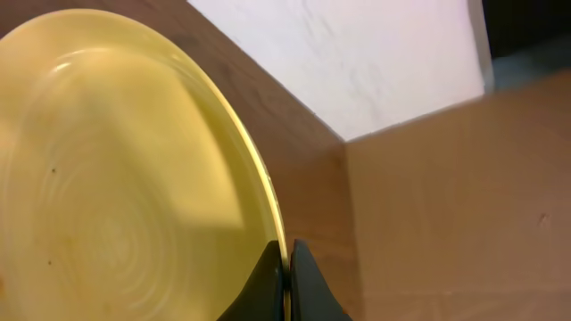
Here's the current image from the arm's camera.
I'm trying to tell which is farther from the camera, pixel (332, 116) or pixel (110, 157). Format: JSON
Answer:
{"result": "pixel (332, 116)"}
Is pixel (393, 272) less than 30 cm from the camera? Format: JSON
Answer:
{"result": false}
I'm trying to figure out if pixel (213, 79) or pixel (211, 275) is closer to the camera. Which? Format: JSON
Answer:
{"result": "pixel (211, 275)"}
depth from camera for pixel (306, 111)
Measure in cm. Format: JSON
Answer:
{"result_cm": 71.2}
